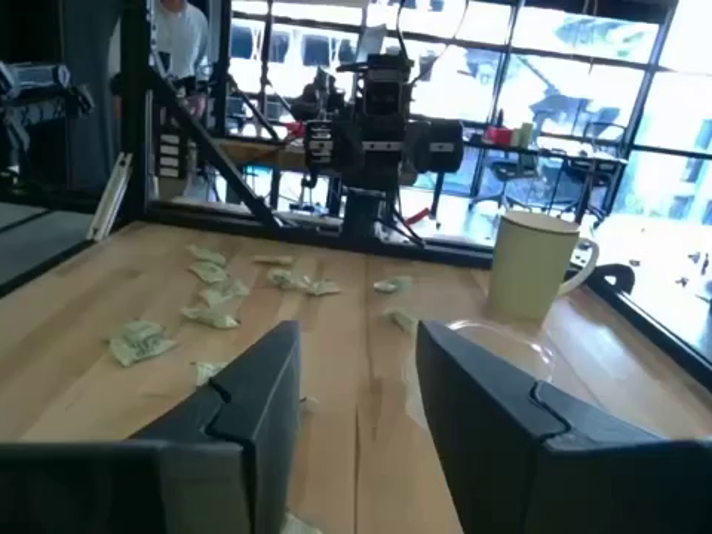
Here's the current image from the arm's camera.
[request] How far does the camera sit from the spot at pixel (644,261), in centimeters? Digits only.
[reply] 380.2
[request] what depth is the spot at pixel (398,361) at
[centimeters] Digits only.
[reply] 47.2
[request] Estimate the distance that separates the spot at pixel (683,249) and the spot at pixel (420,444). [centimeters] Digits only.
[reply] 431.1
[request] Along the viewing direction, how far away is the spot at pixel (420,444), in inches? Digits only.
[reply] 14.3
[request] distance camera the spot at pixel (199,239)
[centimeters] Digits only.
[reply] 71.8
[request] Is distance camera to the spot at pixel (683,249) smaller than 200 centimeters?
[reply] no
